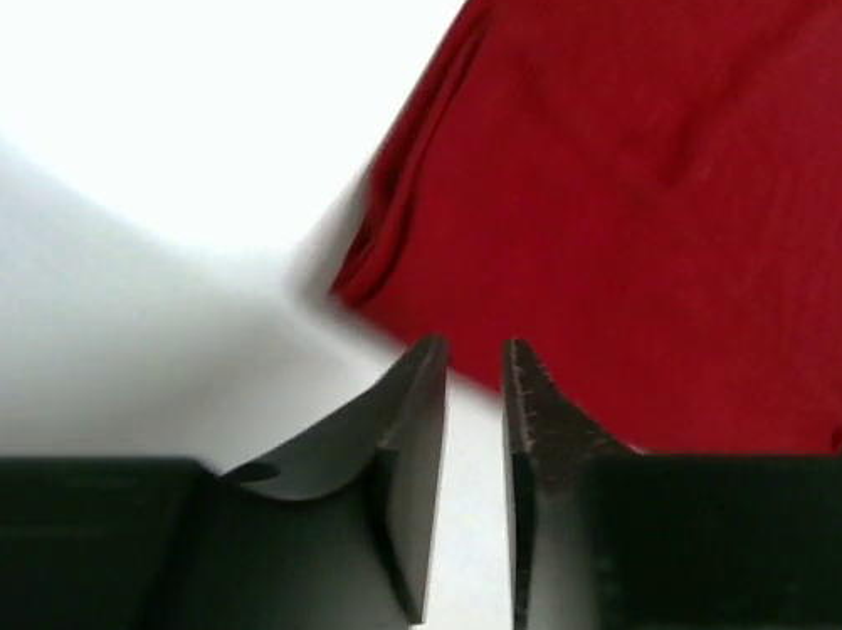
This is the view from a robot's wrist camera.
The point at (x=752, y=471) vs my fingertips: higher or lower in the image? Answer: Lower.
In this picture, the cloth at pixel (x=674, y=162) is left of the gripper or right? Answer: Right.
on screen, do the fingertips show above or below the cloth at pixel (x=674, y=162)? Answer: Below.
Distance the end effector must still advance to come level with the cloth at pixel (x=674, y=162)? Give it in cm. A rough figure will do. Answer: 13 centimetres.
